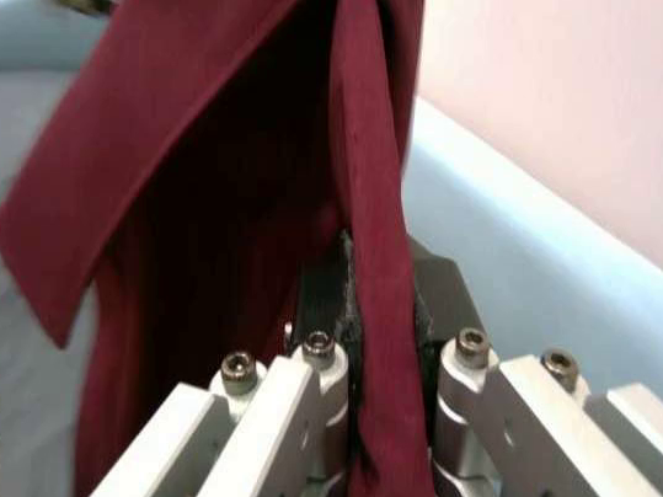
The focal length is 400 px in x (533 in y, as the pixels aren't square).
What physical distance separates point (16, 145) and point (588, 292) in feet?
3.832

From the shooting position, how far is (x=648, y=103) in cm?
51.4

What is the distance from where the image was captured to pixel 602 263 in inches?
20.38

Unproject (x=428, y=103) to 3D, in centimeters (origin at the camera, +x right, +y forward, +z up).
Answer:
(18.4, 76.2, 20.5)

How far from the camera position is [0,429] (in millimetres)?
484

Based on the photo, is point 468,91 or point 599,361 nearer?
point 599,361

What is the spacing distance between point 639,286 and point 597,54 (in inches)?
9.45

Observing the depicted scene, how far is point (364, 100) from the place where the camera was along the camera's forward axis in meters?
0.113

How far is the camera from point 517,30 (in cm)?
61.6

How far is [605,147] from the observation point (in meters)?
0.562

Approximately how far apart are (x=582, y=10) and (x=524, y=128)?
0.142 m

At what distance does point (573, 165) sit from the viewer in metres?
0.599

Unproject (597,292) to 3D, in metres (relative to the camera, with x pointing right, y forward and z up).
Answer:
(0.344, 0.513, -0.042)

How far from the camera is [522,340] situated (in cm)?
58.9

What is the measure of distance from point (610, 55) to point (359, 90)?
0.580 m

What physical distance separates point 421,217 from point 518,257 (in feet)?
0.564

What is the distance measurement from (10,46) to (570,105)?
1.427 m

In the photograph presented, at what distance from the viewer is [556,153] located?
614 mm

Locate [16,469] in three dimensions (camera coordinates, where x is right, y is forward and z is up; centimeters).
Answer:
(-36.5, 45.7, -19.2)
